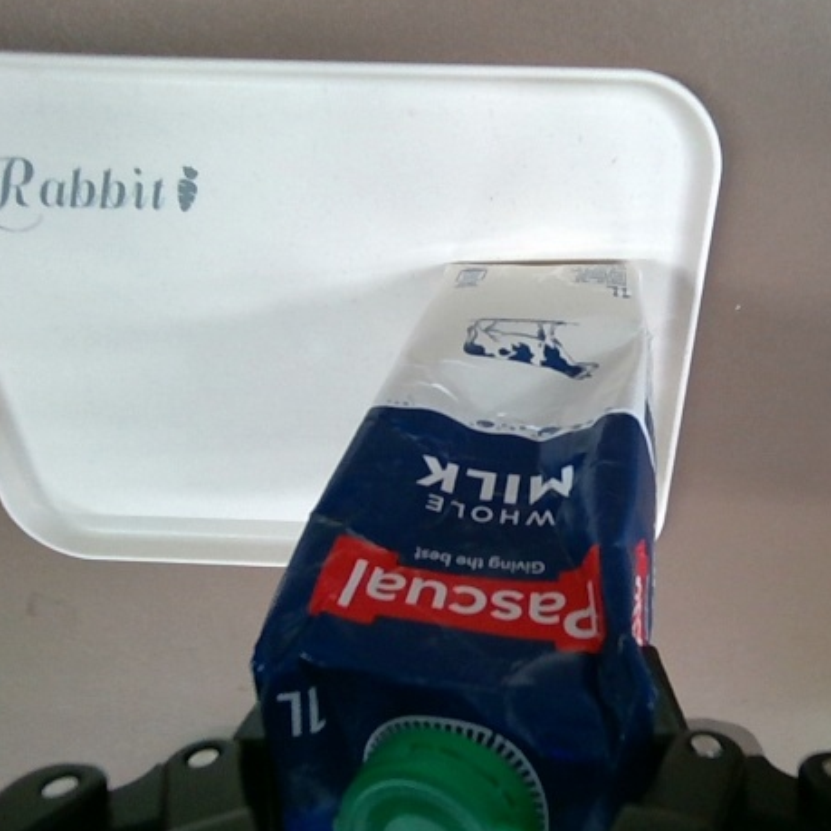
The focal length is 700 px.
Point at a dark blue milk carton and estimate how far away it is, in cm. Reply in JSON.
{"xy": [457, 694], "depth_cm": 10.7}
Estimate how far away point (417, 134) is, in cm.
24.6
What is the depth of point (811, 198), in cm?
25.9
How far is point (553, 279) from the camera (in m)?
0.259
